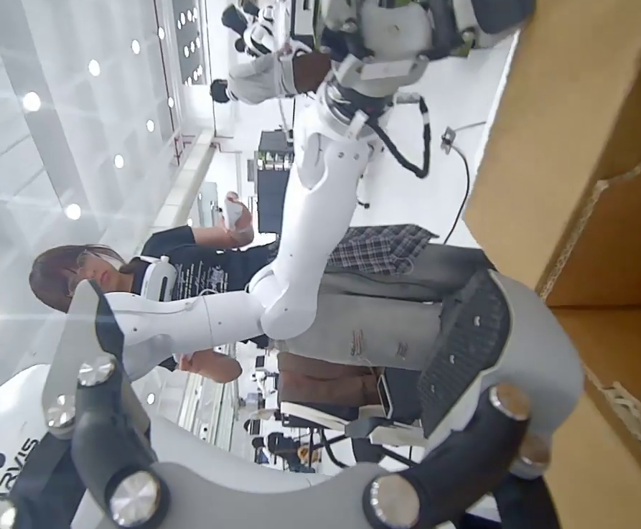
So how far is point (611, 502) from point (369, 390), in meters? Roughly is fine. roughly 1.28 m
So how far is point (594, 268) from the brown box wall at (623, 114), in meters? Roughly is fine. roughly 0.08 m
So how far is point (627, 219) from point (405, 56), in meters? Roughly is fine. roughly 0.18 m
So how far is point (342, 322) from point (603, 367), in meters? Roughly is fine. roughly 0.64 m
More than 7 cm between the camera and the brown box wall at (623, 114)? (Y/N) Y
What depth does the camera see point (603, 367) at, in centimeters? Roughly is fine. roughly 19 cm
